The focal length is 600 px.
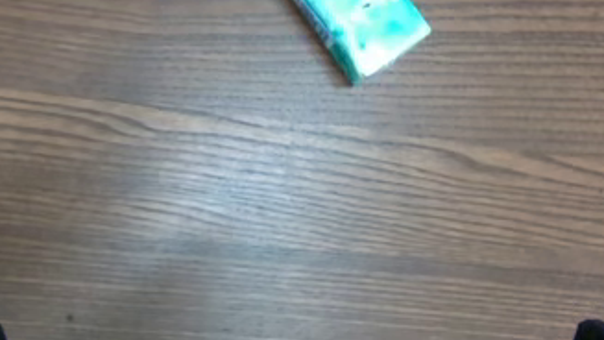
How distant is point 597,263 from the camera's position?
0.40 metres

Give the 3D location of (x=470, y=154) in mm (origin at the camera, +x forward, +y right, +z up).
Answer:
(377, 104, 10)

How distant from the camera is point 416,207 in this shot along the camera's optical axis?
365mm

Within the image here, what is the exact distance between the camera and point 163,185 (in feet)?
1.08

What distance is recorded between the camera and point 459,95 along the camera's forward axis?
0.38m

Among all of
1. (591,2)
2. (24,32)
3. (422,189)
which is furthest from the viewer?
(591,2)

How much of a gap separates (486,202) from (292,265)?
12.9 centimetres

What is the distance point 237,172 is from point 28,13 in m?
0.14

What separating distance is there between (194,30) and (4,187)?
13.3 cm

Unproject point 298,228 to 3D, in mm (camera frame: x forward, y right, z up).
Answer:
(346, -2, -33)

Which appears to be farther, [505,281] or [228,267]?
[505,281]

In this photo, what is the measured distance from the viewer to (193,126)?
33.4cm

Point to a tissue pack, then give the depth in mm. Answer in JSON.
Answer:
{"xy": [355, 6], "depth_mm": 333}

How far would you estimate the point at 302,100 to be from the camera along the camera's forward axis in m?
0.35

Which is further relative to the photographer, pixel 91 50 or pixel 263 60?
pixel 263 60

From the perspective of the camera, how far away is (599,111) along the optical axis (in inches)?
15.88

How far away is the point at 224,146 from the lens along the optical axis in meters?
0.34

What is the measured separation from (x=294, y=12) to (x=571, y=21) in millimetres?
192
